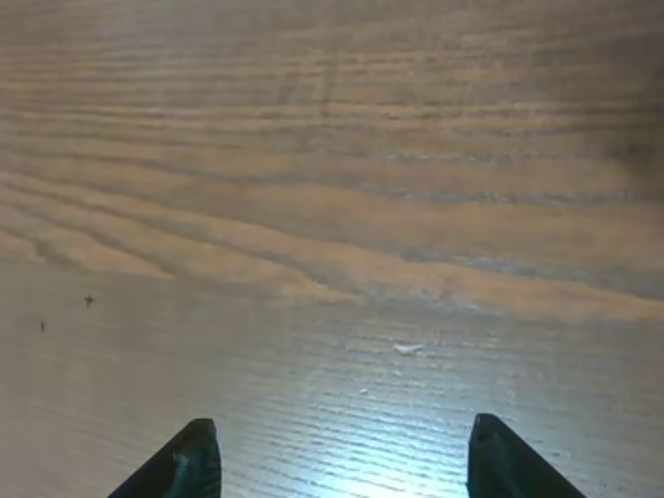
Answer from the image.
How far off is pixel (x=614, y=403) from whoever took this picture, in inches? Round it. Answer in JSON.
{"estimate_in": 8}

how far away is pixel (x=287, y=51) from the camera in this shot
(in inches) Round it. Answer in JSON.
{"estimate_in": 11}

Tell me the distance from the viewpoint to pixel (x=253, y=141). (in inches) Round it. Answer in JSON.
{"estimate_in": 11}

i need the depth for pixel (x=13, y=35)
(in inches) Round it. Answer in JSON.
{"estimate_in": 15}

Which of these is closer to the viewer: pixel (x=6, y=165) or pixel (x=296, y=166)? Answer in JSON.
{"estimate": "pixel (x=296, y=166)"}

